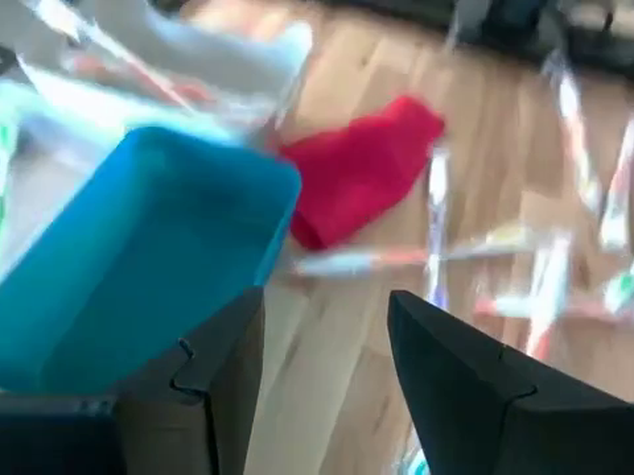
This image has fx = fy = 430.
Q: How far does the camera sit from point 616,169? Use a full sentence.
A: Along the camera's viewing axis, point 616,169 is 401 mm out.
Q: Quick one: depth of the teal bin seen at 127,264? Use a full sentence.
A: From the viewpoint of this photo, the teal bin seen at 127,264 is 300 mm away.
Q: please estimate depth for point 633,129
Use a full sentence.
A: The image puts point 633,129 at a depth of 436 mm.
